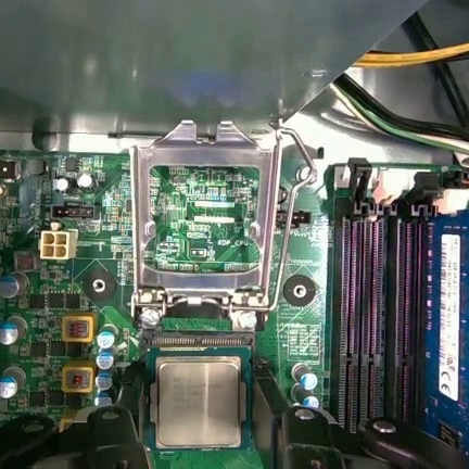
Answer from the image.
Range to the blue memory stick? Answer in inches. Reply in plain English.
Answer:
Looks like 5.4 inches.
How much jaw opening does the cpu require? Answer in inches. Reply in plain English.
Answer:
That'd be about 1.2 inches.
